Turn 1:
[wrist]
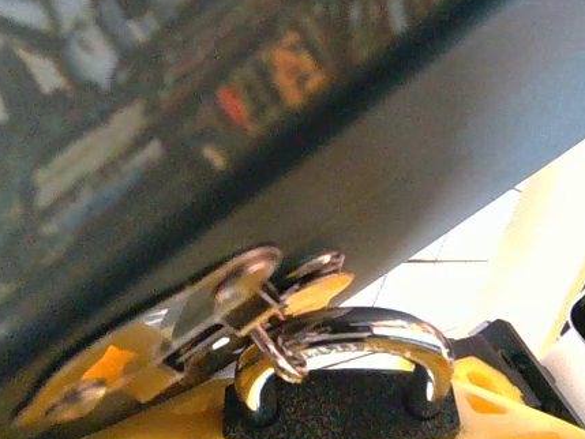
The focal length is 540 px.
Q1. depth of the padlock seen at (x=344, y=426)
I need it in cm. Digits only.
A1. 6.9

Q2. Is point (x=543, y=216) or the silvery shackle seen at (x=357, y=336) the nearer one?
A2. silvery shackle seen at (x=357, y=336)

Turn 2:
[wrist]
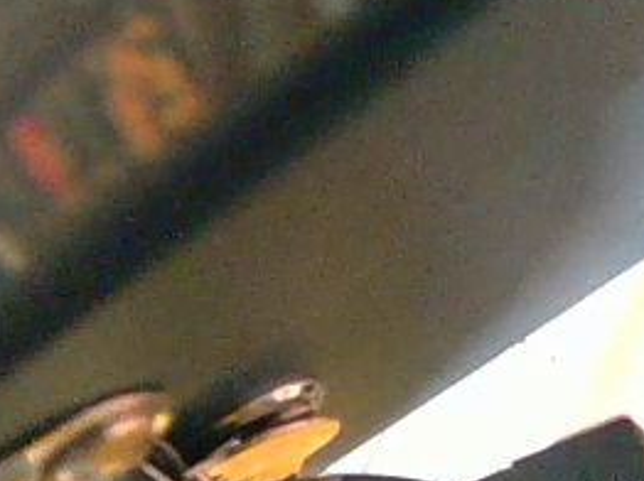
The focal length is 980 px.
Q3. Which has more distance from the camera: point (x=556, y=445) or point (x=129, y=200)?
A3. point (x=556, y=445)

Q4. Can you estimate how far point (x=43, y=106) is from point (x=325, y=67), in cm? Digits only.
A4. 1.2

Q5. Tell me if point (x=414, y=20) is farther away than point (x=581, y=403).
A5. No

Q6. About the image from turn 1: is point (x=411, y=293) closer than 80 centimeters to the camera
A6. Yes

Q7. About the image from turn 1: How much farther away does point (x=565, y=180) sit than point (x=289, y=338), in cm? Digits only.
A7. 64.3

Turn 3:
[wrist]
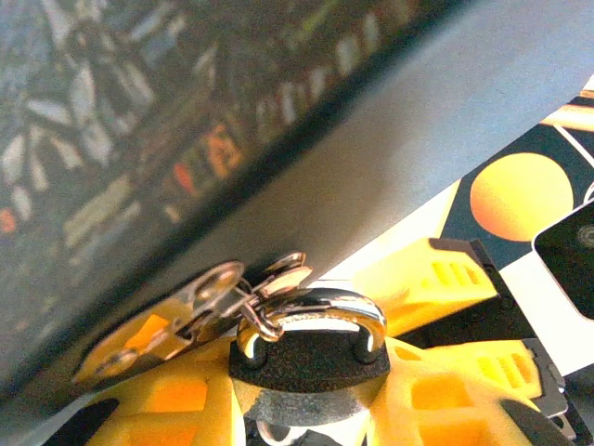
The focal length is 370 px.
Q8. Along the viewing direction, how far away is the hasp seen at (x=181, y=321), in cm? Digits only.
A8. 6.0

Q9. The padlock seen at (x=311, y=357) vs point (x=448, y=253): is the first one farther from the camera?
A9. No

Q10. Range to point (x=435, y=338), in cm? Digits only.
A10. 17.7

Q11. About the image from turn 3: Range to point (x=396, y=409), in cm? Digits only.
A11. 6.2

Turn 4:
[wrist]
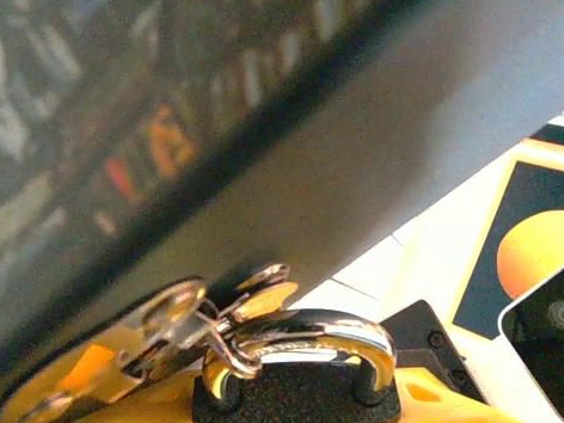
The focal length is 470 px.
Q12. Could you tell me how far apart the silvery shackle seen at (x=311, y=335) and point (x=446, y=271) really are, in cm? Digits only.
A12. 81.6

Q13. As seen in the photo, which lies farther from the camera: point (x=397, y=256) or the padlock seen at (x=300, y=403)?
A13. point (x=397, y=256)

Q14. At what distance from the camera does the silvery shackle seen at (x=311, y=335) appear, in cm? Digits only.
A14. 6.1

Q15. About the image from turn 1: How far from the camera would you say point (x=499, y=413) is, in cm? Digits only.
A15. 7.5

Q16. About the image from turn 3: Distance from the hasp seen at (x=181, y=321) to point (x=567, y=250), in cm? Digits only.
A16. 16.8

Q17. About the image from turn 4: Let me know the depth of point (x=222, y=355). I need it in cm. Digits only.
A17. 6.4

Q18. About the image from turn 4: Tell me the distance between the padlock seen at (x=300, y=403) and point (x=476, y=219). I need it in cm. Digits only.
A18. 82.9

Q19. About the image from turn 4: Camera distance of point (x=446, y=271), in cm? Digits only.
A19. 82.1

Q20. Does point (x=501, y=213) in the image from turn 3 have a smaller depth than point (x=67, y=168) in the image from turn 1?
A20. No

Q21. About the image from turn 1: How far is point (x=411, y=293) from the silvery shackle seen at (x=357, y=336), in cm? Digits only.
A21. 49.5

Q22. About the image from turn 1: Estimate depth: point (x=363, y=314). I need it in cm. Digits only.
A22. 6.3

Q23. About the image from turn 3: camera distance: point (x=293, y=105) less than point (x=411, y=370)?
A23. Yes

